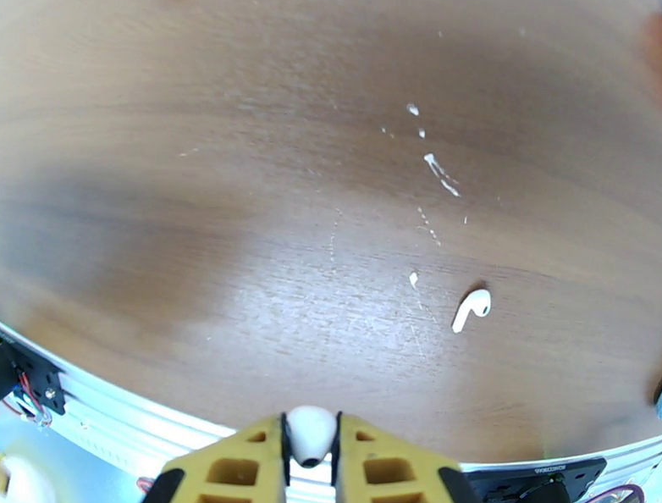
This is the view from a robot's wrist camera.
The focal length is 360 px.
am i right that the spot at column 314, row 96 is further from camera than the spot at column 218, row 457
yes

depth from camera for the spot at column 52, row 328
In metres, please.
0.248 m

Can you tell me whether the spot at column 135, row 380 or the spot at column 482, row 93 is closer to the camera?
the spot at column 482, row 93

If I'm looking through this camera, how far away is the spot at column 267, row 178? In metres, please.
0.203 m

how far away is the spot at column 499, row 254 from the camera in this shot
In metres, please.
0.201 m

